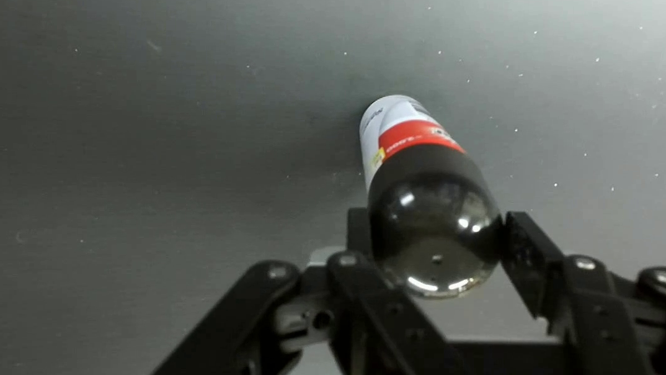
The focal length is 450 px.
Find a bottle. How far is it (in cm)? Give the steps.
Pixel: (436, 220)
Edges: (368, 202), (487, 188)
Apparent span = sqrt((487 - 368)**2 + (202 - 188)**2) = 120 px
Physical span ~ 4.4 cm
Depth = focal length * physical span / apparent span = 450 * 4.4 / 120 = 16.5 cm
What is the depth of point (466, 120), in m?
0.333
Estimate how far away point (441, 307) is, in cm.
39.0
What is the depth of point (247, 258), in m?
0.368
